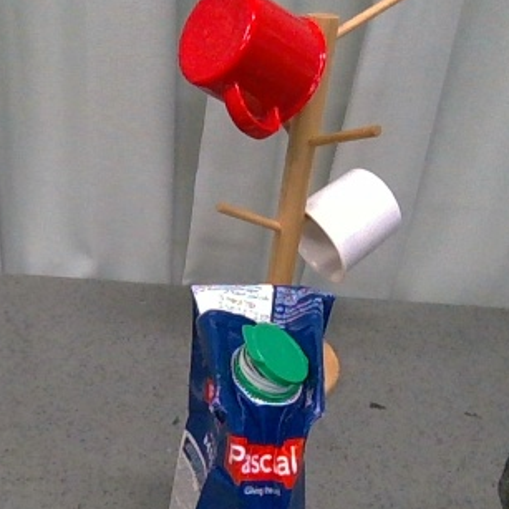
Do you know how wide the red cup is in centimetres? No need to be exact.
Roughly 9 cm
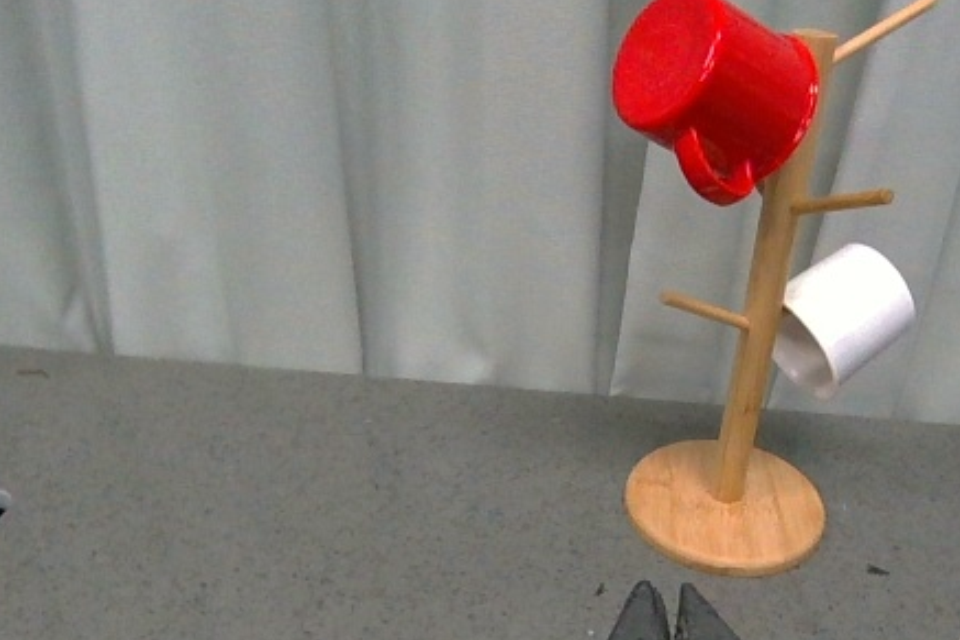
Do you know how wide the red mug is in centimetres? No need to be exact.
Roughly 7 cm
